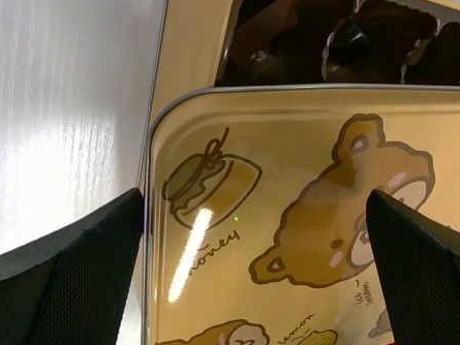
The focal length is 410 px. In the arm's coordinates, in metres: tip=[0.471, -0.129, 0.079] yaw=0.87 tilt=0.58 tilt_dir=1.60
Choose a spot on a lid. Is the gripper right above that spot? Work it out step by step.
Lid: pixel (264, 289)
Where the gripper would land: (254, 199)
Gap right in the image ≈ 0.001 m
Gap up in the image ≈ -0.041 m
Image right, in the arm's axes = (cos(yaw), sin(yaw)) = (cos(0.87), sin(0.87)) = (0.645, 0.764)
Image up, in the arm's axes = (-sin(yaw), cos(yaw)) = (-0.764, 0.645)
Move = gap right × image right + gap up × image up = 0.001 × (0.645, 0.764) + (-0.041) × (-0.764, 0.645) = (0.032, -0.026) m
Target = tip + move = (0.471, -0.129) + (0.032, -0.026) = (0.503, -0.155) m
Length of the move = √(0.032² + (-0.026)²) = 0.041 m
Lined up (within 0.02 m)? 0.041 ≥ 0.02, so no
